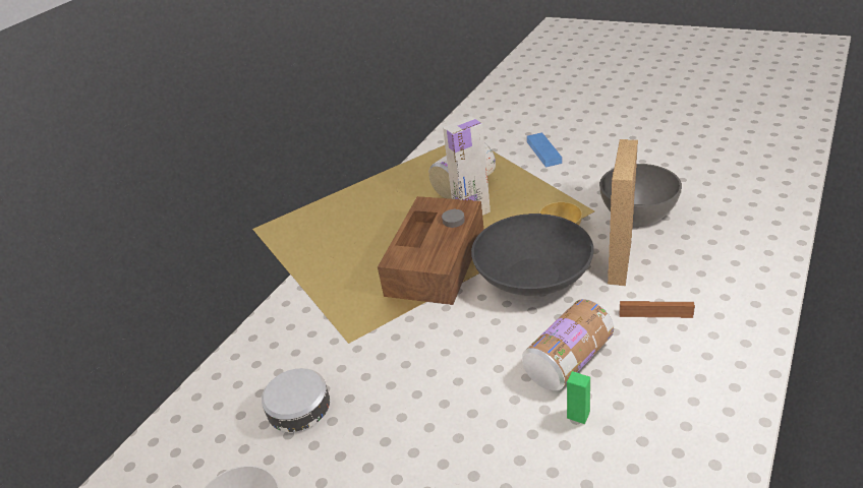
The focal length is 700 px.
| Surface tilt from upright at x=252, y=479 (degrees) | 40 degrees |
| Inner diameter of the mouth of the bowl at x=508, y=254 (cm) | 17.4 centimeters |
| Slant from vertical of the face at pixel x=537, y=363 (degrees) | 0 degrees |
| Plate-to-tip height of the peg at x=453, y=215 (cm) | 1.1 centimeters |
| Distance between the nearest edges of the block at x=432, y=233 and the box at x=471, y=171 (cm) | 1.2 centimeters |
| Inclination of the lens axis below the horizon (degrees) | 37 degrees |
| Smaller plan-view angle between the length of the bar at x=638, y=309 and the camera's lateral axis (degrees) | 9 degrees |
